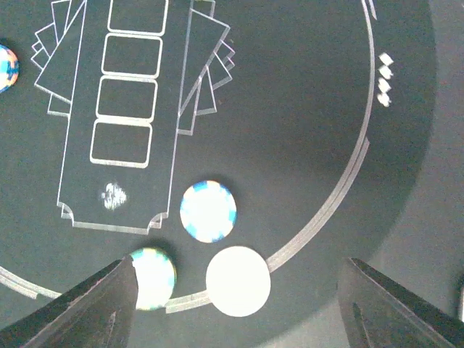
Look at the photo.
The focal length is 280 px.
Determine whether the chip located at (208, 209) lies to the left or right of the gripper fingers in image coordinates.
Left.
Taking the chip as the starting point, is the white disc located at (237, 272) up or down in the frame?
Down.
